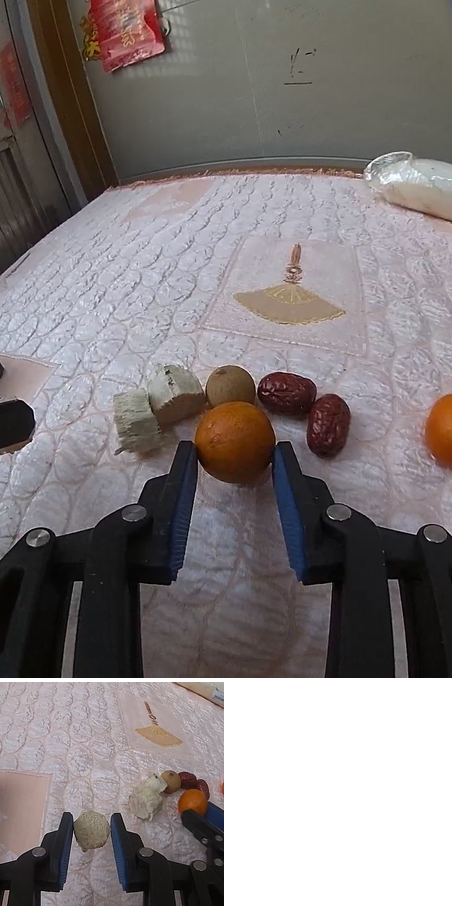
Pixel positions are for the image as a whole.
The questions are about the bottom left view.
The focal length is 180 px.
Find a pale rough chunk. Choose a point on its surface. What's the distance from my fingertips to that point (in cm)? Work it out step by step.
Where the fingertips would meet: pixel (90, 823), depth ≈ 13.1 cm
Pale rough chunk: pixel (92, 830), depth ≈ 11.7 cm
Forward = object depth - fingertip depth = 11.7 - 13.1 = -1.4 cm
Right of the fingertips ≈ 0.1 cm
Down from the fingertips ≈ 0.2 cm
Distance = sqrt(forward^2 + right^2 + down^2) = sqrt((-1.4)^2 + 0.1^2 + 0.2^2) = 1.4 cm
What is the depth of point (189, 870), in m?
0.065
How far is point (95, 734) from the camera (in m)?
0.227
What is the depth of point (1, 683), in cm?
27.8
